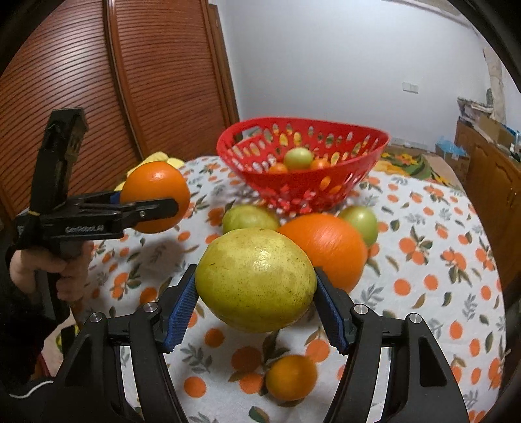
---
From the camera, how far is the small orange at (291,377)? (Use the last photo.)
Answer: ~97 millimetres
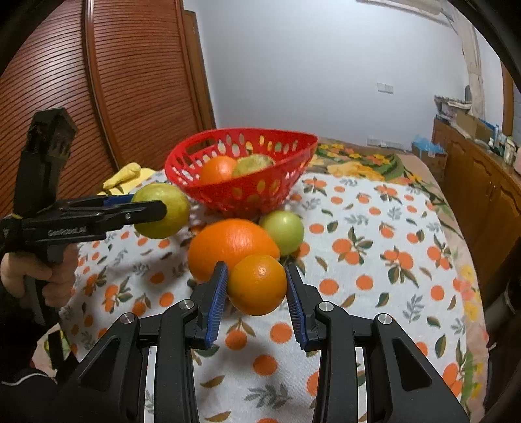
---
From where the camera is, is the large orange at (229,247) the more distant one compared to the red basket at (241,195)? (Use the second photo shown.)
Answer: no
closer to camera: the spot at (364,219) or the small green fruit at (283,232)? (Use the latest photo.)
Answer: the small green fruit at (283,232)
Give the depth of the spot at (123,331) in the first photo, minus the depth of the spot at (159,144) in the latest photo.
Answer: -960 millimetres
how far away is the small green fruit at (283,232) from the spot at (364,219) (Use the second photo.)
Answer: ~140 millimetres
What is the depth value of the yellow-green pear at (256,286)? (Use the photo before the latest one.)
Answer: ~86 millimetres
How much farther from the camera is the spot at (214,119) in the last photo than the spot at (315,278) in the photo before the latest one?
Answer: 2184 millimetres
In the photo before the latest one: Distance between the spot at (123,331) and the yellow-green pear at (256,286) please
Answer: ~64 millimetres
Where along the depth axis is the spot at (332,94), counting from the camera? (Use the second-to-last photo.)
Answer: ~1653 millimetres
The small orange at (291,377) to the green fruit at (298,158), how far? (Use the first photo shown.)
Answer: ~304 millimetres
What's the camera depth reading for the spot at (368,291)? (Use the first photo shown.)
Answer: ~164 millimetres
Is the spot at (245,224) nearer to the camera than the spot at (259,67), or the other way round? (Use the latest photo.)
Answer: the spot at (245,224)
